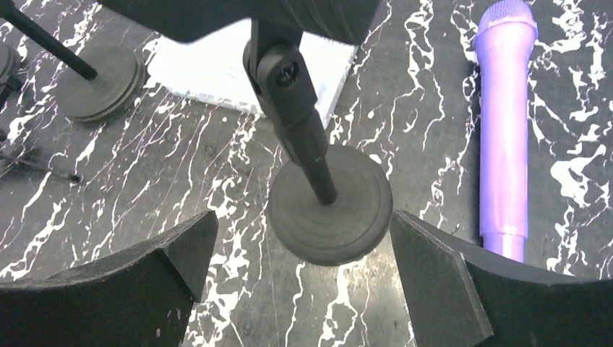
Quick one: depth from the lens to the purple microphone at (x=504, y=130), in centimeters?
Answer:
roughly 24.7cm
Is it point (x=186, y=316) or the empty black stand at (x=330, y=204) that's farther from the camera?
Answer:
the empty black stand at (x=330, y=204)
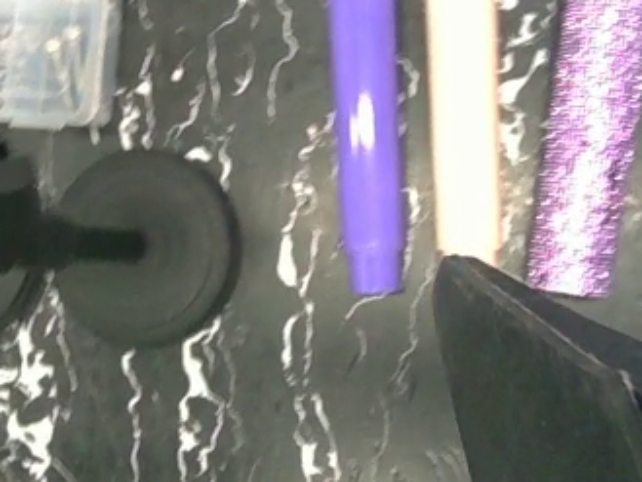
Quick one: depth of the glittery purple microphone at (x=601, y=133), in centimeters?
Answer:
roughly 39.6cm
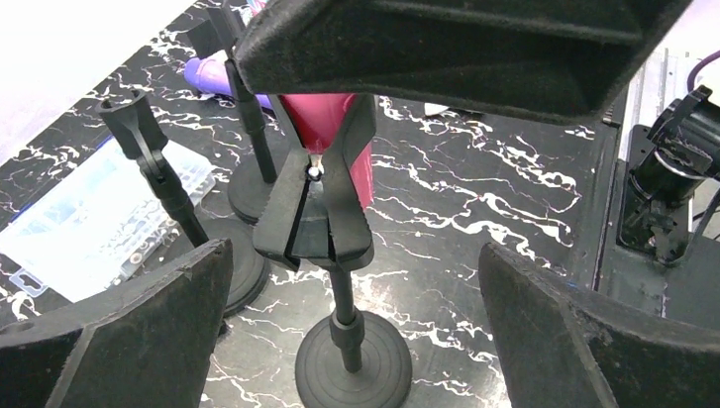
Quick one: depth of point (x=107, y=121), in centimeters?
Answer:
roughly 31.3cm
